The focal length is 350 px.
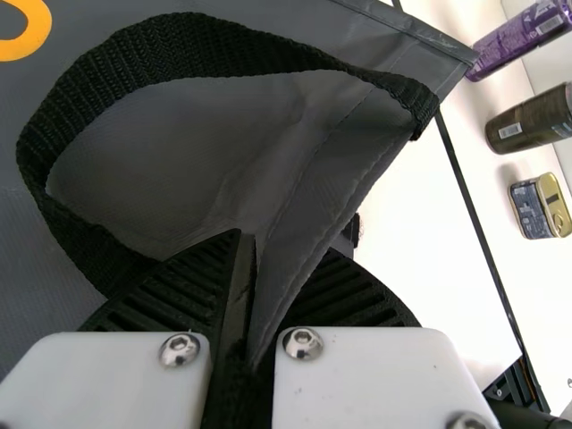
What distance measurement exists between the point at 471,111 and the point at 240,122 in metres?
0.460

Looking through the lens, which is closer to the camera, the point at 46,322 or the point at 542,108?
the point at 46,322

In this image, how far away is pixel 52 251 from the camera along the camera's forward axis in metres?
0.189

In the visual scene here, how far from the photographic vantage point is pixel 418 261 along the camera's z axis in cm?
42.9

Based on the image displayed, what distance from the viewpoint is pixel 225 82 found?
23.5 cm

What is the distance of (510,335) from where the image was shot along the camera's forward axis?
495 mm

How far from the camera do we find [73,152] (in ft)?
0.665

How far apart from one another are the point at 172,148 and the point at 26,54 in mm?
98

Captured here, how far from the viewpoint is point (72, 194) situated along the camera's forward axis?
200 mm

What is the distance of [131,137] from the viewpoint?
0.705ft

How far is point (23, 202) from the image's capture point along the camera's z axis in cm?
18.8

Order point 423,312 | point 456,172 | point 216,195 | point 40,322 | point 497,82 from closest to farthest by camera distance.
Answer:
point 40,322, point 216,195, point 423,312, point 456,172, point 497,82

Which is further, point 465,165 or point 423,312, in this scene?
point 465,165

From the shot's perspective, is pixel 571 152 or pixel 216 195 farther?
pixel 571 152

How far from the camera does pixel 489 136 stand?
1.819ft

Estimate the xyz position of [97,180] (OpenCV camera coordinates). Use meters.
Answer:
(-0.112, -0.017, 0.206)

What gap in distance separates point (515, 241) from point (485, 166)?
0.416 ft

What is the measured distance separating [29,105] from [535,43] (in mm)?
592

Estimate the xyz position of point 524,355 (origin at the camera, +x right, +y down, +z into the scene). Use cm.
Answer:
(34.9, 21.4, 50.5)

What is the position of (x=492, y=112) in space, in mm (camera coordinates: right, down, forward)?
(346, -162, 577)

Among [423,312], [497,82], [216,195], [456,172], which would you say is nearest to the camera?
[216,195]

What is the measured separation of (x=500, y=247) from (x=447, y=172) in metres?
0.149

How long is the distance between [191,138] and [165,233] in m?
0.064
